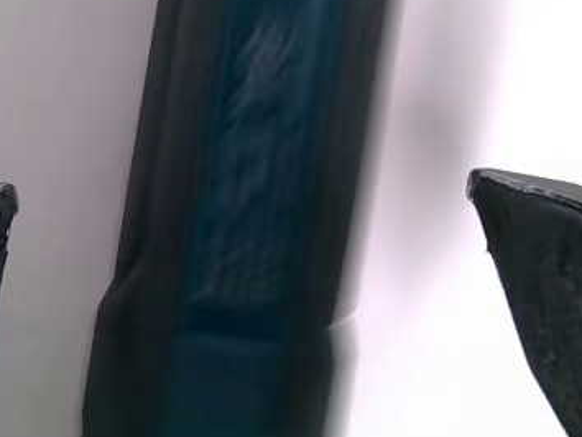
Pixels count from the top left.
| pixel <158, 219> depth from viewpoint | 0.088 m |
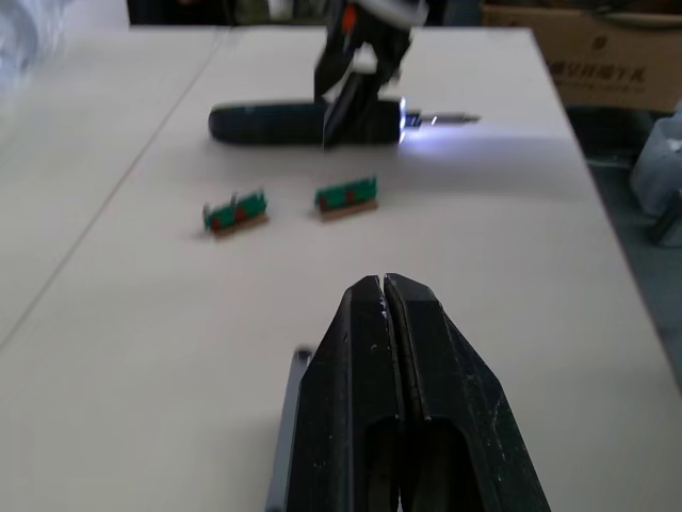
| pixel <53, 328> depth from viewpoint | 0.268 m |
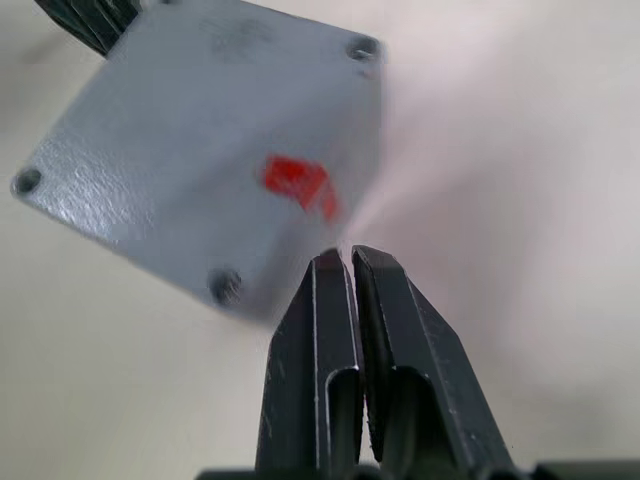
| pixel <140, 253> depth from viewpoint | 0.090 m |
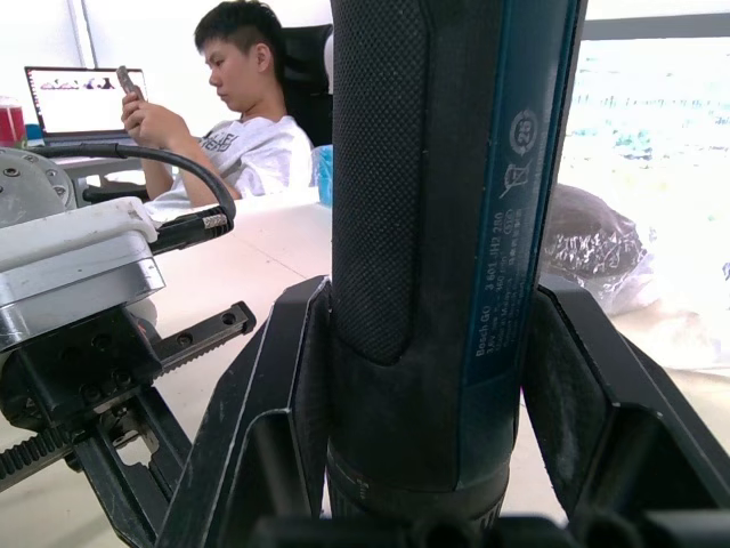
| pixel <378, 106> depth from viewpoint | 0.061 m |
